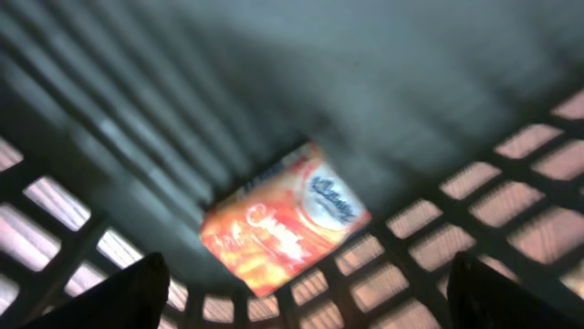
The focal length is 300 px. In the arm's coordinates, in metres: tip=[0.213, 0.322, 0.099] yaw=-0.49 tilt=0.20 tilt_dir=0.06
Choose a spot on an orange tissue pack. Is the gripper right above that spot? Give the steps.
Orange tissue pack: at (280, 224)
Where the gripper would land: (272, 196)
Gap right in the picture ≈ 0.003 m
Gap up in the picture ≈ -0.013 m
Picture right, in the arm's axes = (cos(yaw), sin(yaw)) = (cos(-0.49), sin(-0.49)) = (0.882, -0.471)
Picture up, in the arm's axes = (-sin(yaw), cos(yaw)) = (0.471, 0.882)
Move = gap right · picture right + gap up · picture up = 0.003 · (0.882, -0.471) + (-0.013) · (0.471, 0.882) = (-0.003, -0.013) m
New position = tip + move = (0.213, 0.322) + (-0.003, -0.013) = (0.210, 0.309) m
Length of the move = √((-0.003)² + (-0.013)²) = 0.013 m
Lined up (within 0.02 m)? 0.013 < 0.02, so yes
